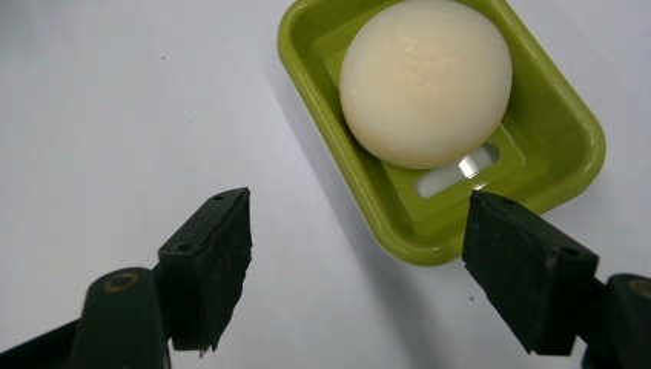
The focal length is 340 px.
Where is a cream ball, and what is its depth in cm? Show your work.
Location: (426, 82)
Endpoints: (338, 85), (510, 85)
Apparent span = 510 - 338 = 172 px
Physical span ~ 6.4 cm
Depth = focal length * physical span / apparent span = 340 * 6.4 / 172 = 12.7 cm
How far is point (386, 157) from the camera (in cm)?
13.5
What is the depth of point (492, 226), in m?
0.08
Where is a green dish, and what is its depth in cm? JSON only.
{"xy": [564, 128], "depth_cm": 13.0}
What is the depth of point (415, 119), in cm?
12.2
